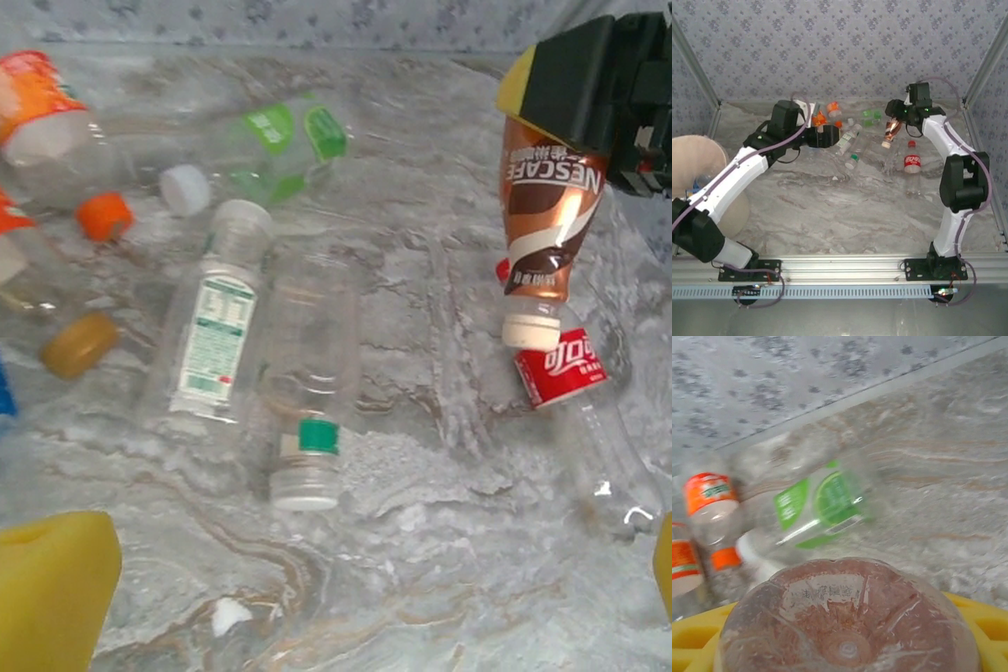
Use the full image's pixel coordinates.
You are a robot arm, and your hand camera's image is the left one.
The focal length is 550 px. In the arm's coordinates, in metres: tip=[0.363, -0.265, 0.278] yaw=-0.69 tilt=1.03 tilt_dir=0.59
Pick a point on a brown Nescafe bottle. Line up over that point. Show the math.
Brown Nescafe bottle: at (551, 223)
Where the gripper would land: (182, 611)
Offset right in the image ≈ 0.141 m
Offset up in the image ≈ 0.188 m
Image right, in the arm's axes = (cos(yaw), sin(yaw)) = (cos(-0.69), sin(-0.69)) = (0.771, -0.637)
Image up, in the arm's axes = (-sin(yaw), cos(yaw)) = (0.637, 0.771)
Move = offset right × image right + offset up × image up = 0.141 × (0.771, -0.637) + 0.188 × (0.637, 0.771) = (0.228, 0.055) m
Target = tip + move = (0.363, -0.265) + (0.228, 0.055) = (0.591, -0.210) m
Distance to move = √(0.228² + 0.055²) = 0.235 m
Lined up already (within 0.02 m)? 0.235 ≥ 0.02, so no
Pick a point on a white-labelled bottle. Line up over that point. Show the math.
White-labelled bottle: at (220, 331)
Where the gripper would land: (182, 611)
Offset right in the image ≈ -0.011 m (measured parallel to the ground, though from here the point appears right of the landing spot)
Offset up in the image ≈ 0.139 m
Image right, in the arm's axes = (cos(yaw), sin(yaw)) = (cos(-0.69), sin(-0.69)) = (0.771, -0.637)
Image up, in the arm's axes = (-sin(yaw), cos(yaw)) = (0.637, 0.771)
Move = offset right × image right + offset up × image up = -0.011 × (0.771, -0.637) + 0.139 × (0.637, 0.771) = (0.080, 0.114) m
Target = tip + move = (0.363, -0.265) + (0.080, 0.114) = (0.443, -0.151) m
Distance to move = √(0.080² + 0.114²) = 0.139 m
Lined up already (within 0.02 m)? 0.139 ≥ 0.02, so no
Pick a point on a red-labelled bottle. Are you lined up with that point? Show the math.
Red-labelled bottle: at (559, 373)
Where the gripper would land: (182, 611)
Offset right in the image ≈ 0.243 m
Offset up in the image ≈ 0.168 m
Image right, in the arm's axes = (cos(yaw), sin(yaw)) = (cos(-0.69), sin(-0.69)) = (0.771, -0.637)
Image up, in the arm's axes = (-sin(yaw), cos(yaw)) = (0.637, 0.771)
Move = offset right × image right + offset up × image up = 0.243 × (0.771, -0.637) + 0.168 × (0.637, 0.771) = (0.294, -0.025) m
Target = tip + move = (0.363, -0.265) + (0.294, -0.025) = (0.657, -0.290) m
Distance to move = √(0.294² + (-0.025)²) = 0.295 m
Lined up (within 0.02 m)? 0.295 ≥ 0.02, so no
